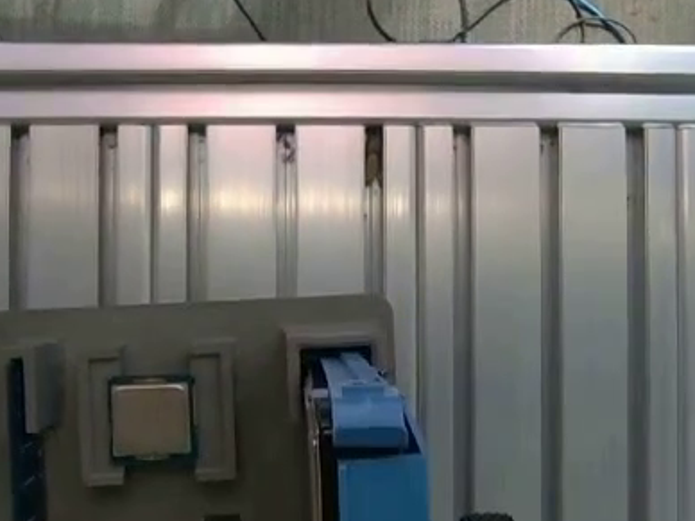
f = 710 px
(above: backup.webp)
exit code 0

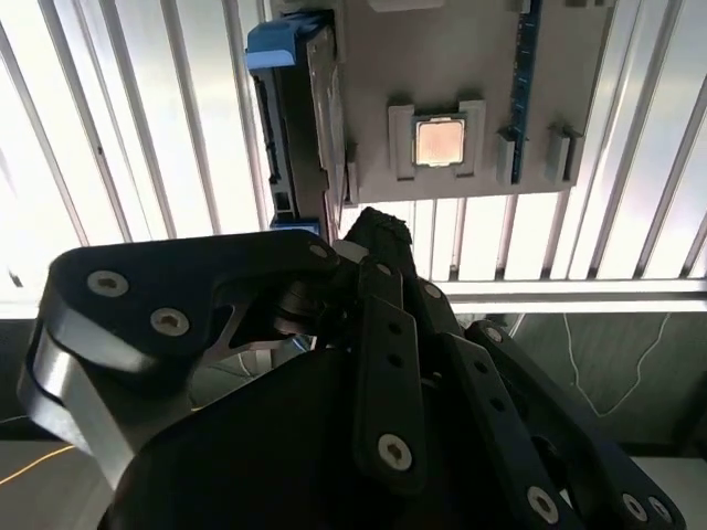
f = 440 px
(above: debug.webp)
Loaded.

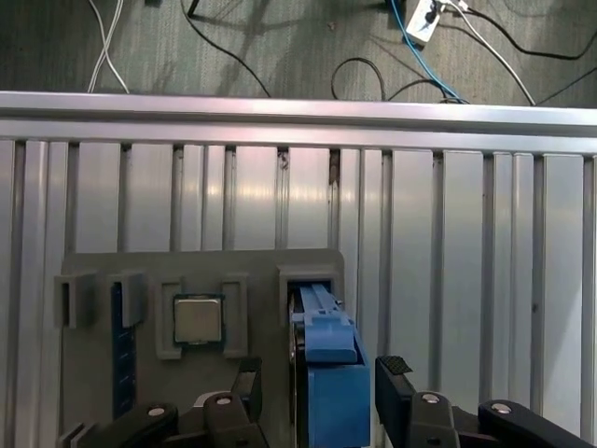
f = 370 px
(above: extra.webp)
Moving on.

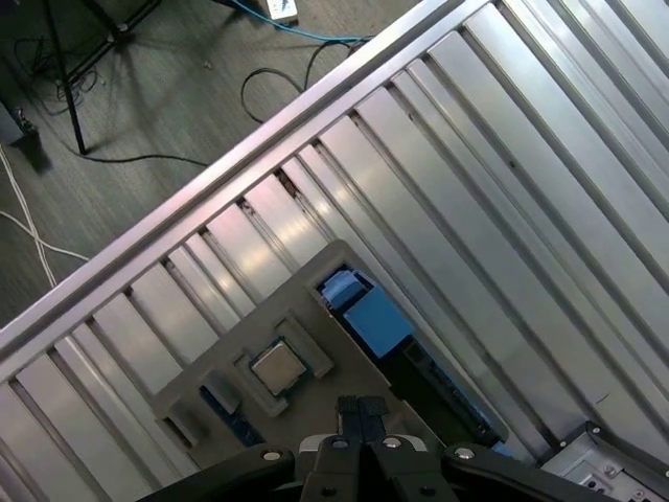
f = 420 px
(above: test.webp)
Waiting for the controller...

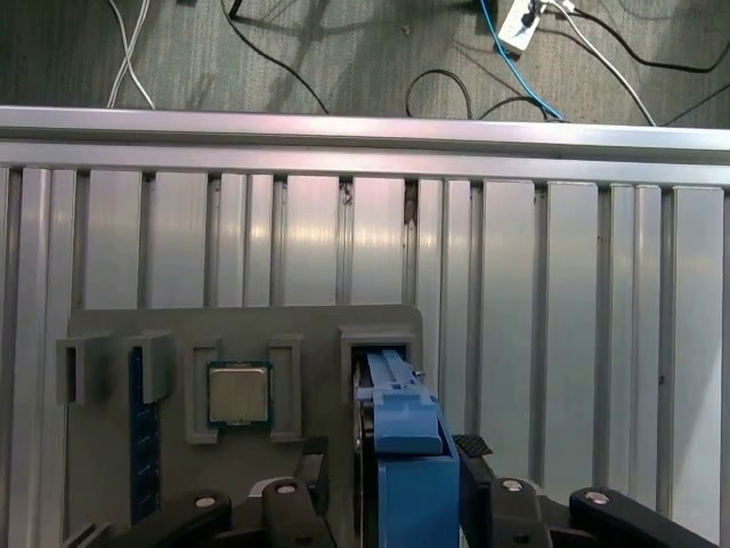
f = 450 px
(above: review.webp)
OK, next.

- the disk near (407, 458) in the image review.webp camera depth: 12.1 cm
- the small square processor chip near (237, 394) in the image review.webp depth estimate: 25.0 cm
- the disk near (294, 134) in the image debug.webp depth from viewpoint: 16.7 cm
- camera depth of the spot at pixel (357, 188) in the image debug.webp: 30.6 cm
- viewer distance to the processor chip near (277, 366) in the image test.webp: 32.2 cm
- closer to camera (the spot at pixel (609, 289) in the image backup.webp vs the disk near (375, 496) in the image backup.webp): the disk near (375, 496) in the image backup.webp
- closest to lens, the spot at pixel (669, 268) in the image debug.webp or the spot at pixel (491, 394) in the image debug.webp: the spot at pixel (491, 394) in the image debug.webp
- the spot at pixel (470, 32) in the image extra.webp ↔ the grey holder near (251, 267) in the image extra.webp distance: 124.0 cm
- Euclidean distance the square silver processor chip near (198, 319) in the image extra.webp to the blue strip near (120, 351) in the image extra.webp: 5.6 cm
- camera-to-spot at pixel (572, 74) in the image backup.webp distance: 33.1 cm
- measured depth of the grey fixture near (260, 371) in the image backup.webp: 30.5 cm
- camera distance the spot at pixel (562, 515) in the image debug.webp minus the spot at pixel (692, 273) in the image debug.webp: -31.0 cm
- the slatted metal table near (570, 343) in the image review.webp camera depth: 27.7 cm
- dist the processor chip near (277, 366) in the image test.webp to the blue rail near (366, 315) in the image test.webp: 15.9 cm
